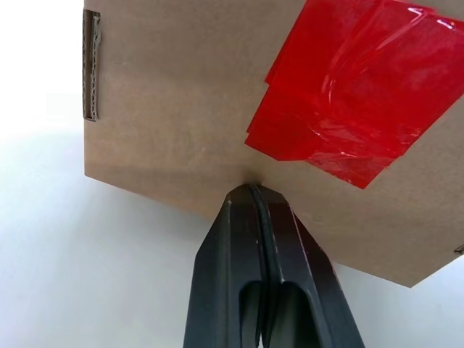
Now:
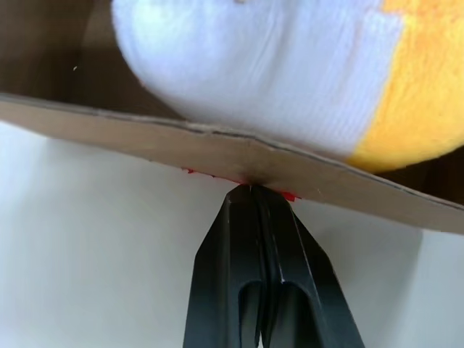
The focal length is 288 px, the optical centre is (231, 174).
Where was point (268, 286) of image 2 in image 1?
on the gripper
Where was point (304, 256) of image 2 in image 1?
on the gripper
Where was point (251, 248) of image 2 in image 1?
on the gripper
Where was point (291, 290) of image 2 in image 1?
on the gripper
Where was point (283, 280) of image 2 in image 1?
on the gripper
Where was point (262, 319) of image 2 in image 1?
on the gripper
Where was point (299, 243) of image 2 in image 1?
on the gripper
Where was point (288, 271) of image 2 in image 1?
on the gripper
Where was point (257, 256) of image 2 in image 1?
on the gripper
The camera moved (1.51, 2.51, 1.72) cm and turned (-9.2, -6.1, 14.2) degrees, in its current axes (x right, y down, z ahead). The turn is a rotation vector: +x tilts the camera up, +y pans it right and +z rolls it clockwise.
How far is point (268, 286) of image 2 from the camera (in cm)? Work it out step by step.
In image 1: it moves with the camera, so can't triangulate
Depth ≈ 6.0 cm
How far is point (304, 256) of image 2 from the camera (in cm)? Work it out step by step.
In image 1: it moves with the camera, so can't triangulate
Depth ≈ 6.2 cm
